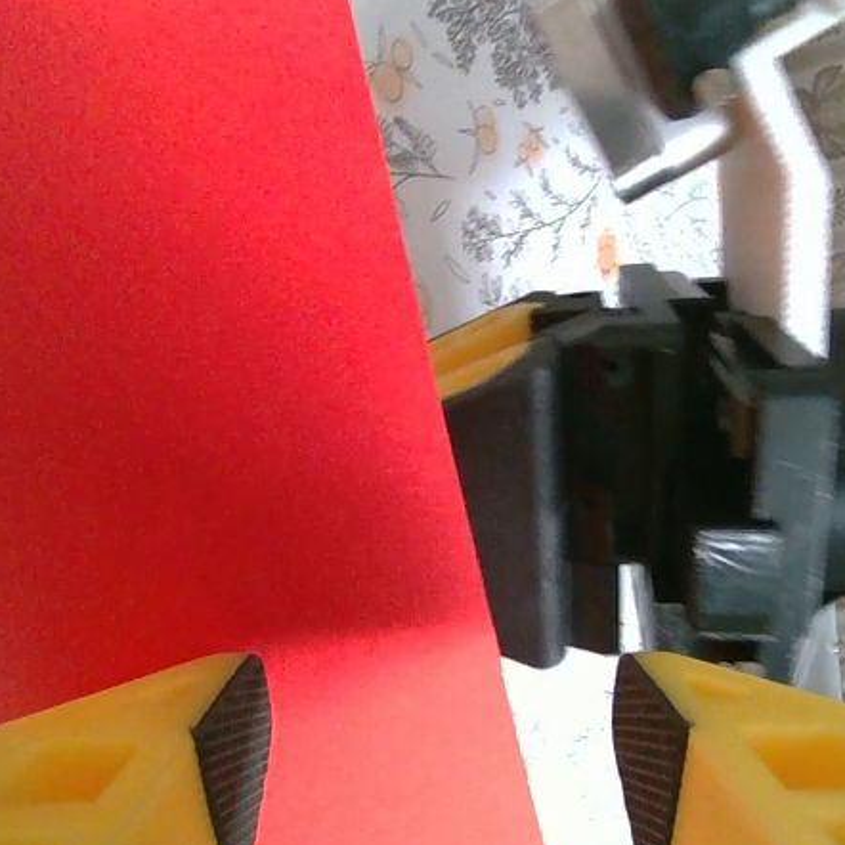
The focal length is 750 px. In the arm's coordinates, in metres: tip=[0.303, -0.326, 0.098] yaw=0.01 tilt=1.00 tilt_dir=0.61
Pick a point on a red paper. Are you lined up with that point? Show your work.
Red paper: at (134, 337)
Spot straight below the gripper: (113, 608)
Gap right in the image ≈ -0.028 m (as if seen from straight overhead; perspective puts the point's pixel right of the landing spot)
Gap up in the image ≈ 0.044 m
Image right, in the arm's axes = (cos(yaw), sin(yaw)) = (cos(0.01), sin(0.01)) = (1.000, 0.010)
Image up, in the arm's axes = (-sin(yaw), cos(yaw)) = (-0.010, 1.000)
Move = gap right * image right + gap up * image up = -0.028 * (1.000, 0.010) + 0.044 * (-0.010, 1.000) = (-0.028, 0.044) m
New position = tip + move = (0.303, -0.326) + (-0.028, 0.044) = (0.275, -0.282) m
Distance to move = sqrt((-0.028)^2 + 0.044^2) = 0.052 m
Lined up (within 0.02 m)? 0.052 >= 0.02, so no
